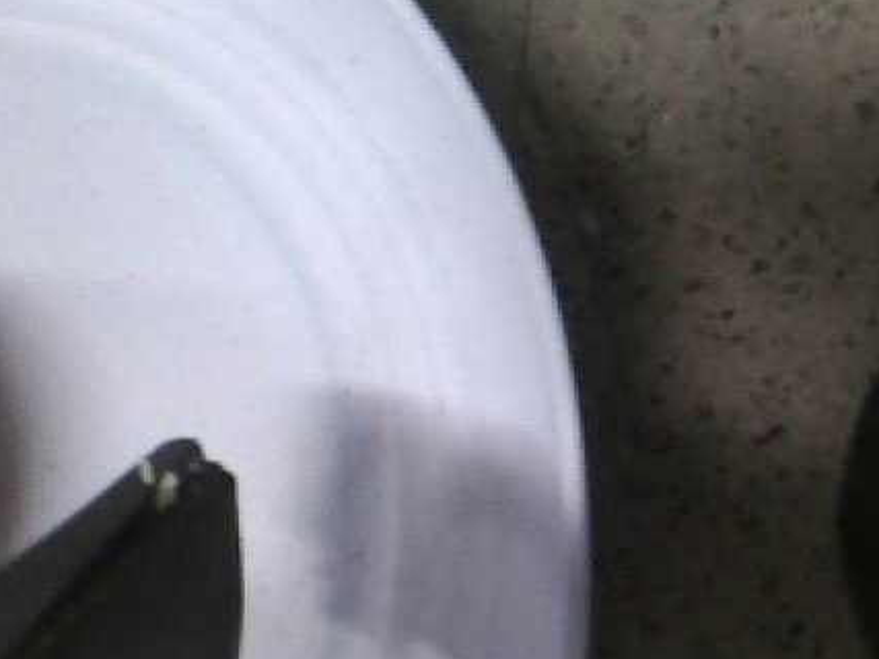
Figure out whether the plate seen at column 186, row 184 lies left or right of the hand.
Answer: Left!
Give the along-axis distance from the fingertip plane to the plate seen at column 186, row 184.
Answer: About 57 mm, forward only.
